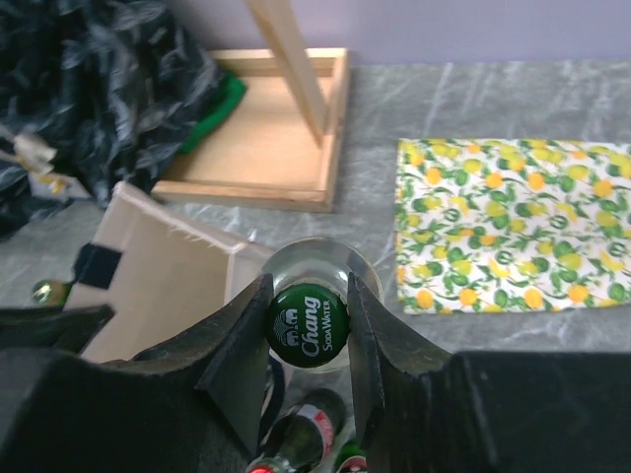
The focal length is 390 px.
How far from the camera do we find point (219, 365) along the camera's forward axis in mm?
64

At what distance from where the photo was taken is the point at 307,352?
125mm

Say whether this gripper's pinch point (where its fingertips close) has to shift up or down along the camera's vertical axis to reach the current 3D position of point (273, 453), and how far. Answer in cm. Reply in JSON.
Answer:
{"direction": "down", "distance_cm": 16.6}

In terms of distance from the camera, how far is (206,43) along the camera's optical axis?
1.987 ft

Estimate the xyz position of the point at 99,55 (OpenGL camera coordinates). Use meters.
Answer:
(-0.287, 0.230, -0.492)

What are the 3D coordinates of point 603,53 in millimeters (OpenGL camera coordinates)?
(390, 251, -532)

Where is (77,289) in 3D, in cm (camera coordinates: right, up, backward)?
(-21.3, -4.8, -33.3)

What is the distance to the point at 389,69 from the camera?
0.597m

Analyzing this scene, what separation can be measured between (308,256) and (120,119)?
44.8cm

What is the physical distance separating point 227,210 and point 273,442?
35.8 centimetres

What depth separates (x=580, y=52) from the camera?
0.536m

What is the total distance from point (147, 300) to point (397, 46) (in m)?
0.484

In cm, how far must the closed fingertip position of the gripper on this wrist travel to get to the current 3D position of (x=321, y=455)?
29.6

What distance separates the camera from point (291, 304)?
0.406ft

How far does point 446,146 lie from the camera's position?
537mm

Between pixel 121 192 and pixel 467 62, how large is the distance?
20.03 inches

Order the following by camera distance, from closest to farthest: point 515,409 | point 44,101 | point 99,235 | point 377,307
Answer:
point 515,409 → point 377,307 → point 99,235 → point 44,101

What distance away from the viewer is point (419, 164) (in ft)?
1.772

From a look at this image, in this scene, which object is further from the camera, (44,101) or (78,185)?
(78,185)

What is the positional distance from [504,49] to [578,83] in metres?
0.112

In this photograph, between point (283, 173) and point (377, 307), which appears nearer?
point (377, 307)

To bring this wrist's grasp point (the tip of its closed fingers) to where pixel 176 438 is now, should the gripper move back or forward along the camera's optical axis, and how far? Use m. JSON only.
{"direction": "back", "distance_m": 0.094}

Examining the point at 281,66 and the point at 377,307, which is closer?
the point at 377,307

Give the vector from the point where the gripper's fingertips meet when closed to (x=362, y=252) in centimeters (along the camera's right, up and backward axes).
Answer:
(6.1, -0.7, -39.5)

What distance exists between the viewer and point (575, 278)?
0.475m

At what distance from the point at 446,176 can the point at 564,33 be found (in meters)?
0.242

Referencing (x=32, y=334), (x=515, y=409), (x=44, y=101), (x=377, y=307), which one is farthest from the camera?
(x=44, y=101)
